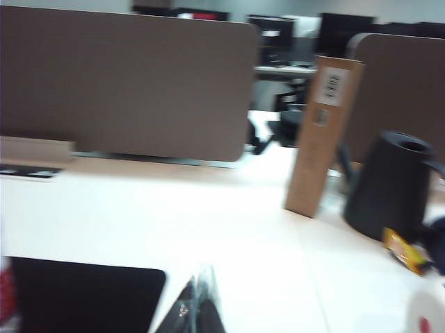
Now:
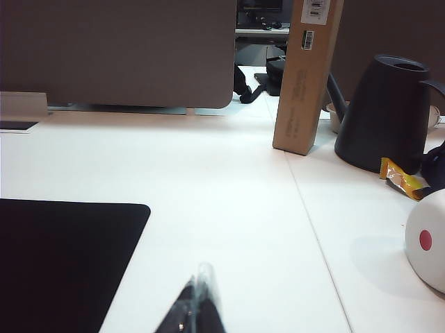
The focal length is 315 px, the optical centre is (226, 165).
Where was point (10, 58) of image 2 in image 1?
[41, 108]
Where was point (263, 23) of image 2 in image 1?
[275, 60]
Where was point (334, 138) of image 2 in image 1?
[340, 199]
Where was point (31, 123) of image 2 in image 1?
[55, 169]
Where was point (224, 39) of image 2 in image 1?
[241, 102]
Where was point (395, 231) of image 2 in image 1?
[397, 309]
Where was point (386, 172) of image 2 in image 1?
[389, 242]
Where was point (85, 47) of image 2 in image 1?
[112, 103]
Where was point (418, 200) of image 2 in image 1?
[418, 273]
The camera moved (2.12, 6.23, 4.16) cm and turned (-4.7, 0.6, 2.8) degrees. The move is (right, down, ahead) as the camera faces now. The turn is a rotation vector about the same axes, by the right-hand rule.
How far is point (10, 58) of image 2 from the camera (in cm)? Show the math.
Same point in image 1: (41, 108)
Lens distortion: small
Corrected for the turn = (41, 108) rotated by (4.7, -0.6, -2.8) degrees = (30, 90)
Parallax in y = 90 - 58 = 32 px
Pixels from centre = 90 - 165 = -75 px
Depth = (focal length * move down - pixels from centre * move ahead) / parallax = (315 * 6.23 - (-75) * 4.16) / 32 = (1962.45 - (-312)) / 32 = 2274.45 / 32 = 71.1 cm
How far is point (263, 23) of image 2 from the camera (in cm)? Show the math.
Same point in image 1: (275, 60)
Lens distortion: small
Corrected for the turn = (275, 60) rotated by (4.7, -0.6, -2.8) degrees = (267, 28)
Parallax in y = 28 - 23 = 5 px, too small to triangulate
Depth by eye ≈ 368.3 cm
